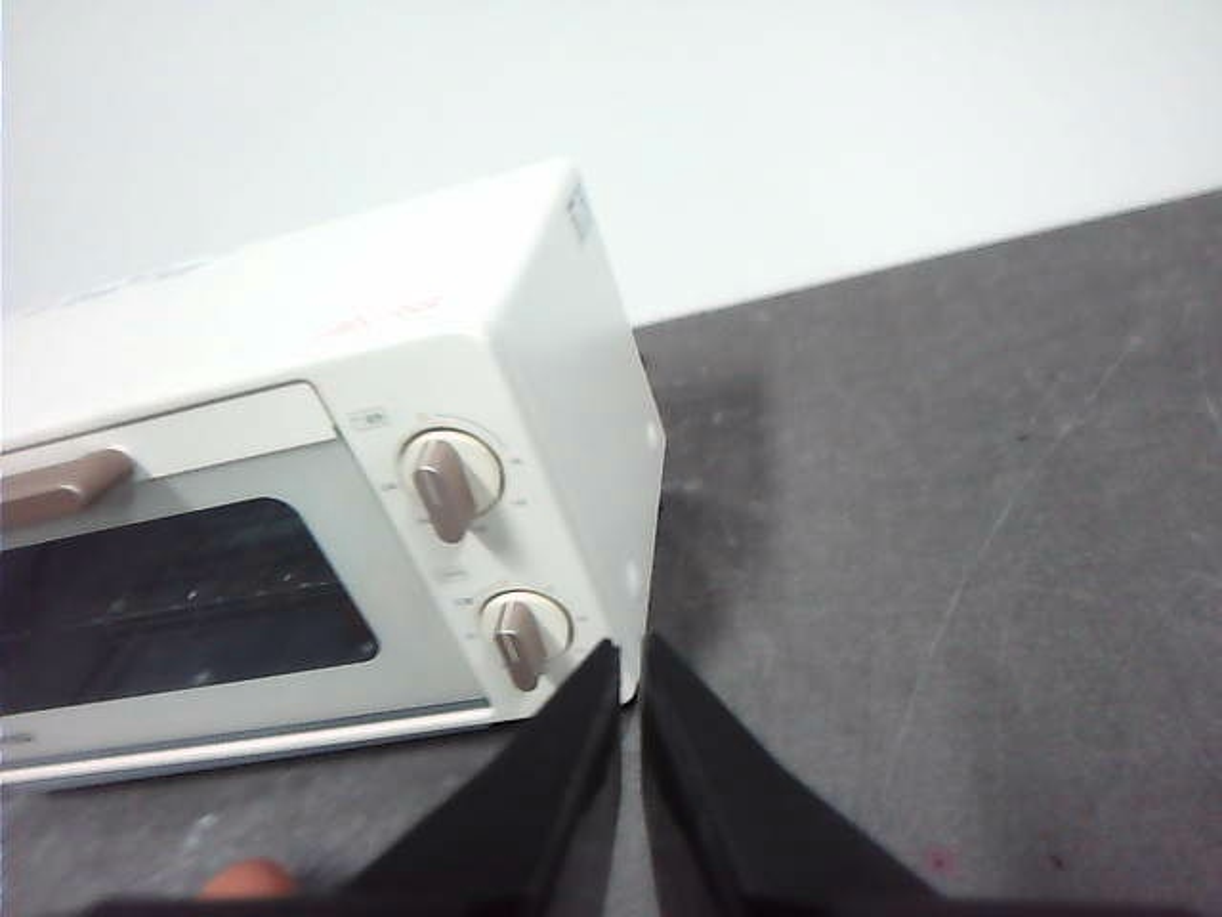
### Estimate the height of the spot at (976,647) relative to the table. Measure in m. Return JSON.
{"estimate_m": 0.000}

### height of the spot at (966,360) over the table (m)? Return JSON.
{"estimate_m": 0.000}

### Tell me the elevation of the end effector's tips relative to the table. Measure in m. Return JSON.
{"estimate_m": 0.203}

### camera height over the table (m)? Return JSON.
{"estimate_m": 0.289}

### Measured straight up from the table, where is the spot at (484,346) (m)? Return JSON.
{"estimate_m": 0.194}

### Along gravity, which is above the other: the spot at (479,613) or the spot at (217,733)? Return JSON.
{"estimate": "spot at (479,613)"}

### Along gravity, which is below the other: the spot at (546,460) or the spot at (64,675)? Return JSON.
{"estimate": "spot at (64,675)"}

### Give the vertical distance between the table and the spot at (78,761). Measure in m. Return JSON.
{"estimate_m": 0.030}

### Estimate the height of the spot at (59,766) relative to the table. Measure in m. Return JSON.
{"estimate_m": 0.030}

